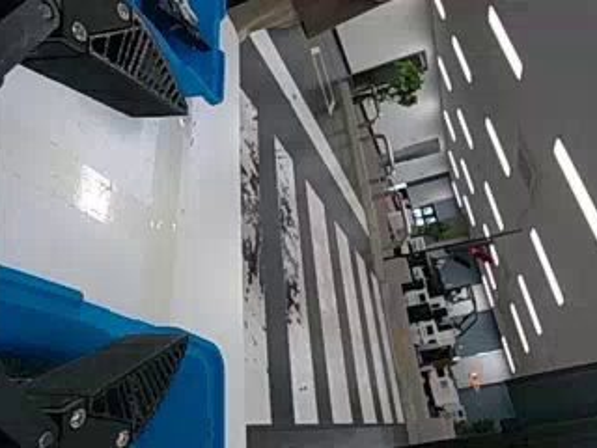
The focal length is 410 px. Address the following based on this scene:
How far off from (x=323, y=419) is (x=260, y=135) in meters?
2.14

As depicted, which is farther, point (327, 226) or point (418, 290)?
point (418, 290)

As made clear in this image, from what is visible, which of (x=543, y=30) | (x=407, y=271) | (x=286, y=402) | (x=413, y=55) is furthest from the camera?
(x=413, y=55)

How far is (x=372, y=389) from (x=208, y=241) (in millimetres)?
4367

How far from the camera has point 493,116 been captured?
702.0 centimetres

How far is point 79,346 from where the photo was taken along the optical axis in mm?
301

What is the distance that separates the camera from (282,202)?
324.7 centimetres

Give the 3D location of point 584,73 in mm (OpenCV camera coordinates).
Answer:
(2586, -1361, 3420)

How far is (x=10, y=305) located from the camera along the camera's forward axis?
0.23 m

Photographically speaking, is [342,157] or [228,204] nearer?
[228,204]

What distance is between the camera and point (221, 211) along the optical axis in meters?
0.62

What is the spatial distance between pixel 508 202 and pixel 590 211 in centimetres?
370.7

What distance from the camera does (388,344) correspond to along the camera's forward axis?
6.25 m

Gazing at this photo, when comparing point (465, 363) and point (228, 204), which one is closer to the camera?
point (228, 204)

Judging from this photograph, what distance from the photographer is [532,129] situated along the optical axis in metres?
5.16

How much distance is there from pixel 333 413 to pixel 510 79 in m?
5.15

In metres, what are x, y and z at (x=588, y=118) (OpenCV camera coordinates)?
(2.716, -0.990, 3.547)

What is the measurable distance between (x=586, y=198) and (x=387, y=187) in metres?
4.93

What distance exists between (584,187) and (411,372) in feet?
13.47

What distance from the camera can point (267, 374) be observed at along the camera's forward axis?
2261 millimetres

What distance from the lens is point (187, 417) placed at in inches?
13.94

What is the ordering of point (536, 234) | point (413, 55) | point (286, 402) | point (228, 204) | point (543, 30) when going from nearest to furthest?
point (228, 204) → point (286, 402) → point (543, 30) → point (536, 234) → point (413, 55)

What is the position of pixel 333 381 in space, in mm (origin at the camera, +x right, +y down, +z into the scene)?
(284, 1278, 3267)
